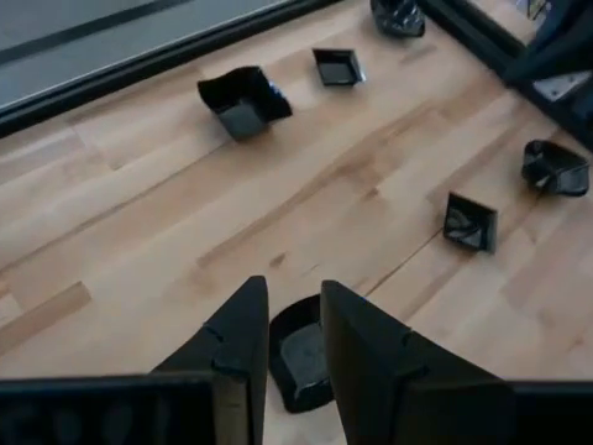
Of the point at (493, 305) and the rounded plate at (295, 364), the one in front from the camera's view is the rounded plate at (295, 364).
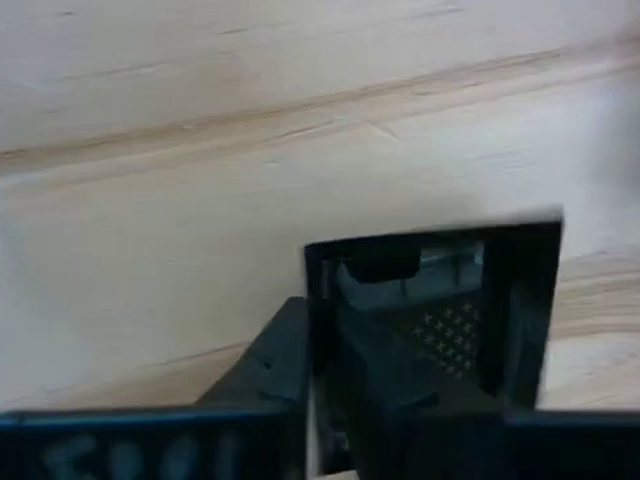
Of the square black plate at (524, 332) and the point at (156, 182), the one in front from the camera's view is the point at (156, 182).
